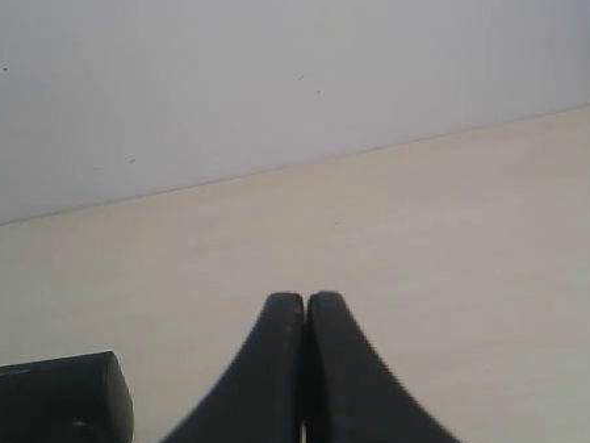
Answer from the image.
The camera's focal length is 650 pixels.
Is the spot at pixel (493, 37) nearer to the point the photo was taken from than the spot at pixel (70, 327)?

No

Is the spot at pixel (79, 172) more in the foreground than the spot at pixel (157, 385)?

No

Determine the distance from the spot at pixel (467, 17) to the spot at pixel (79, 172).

42.1 cm

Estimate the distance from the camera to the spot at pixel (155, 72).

61.6 cm

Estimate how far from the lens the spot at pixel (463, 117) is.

69.0 cm

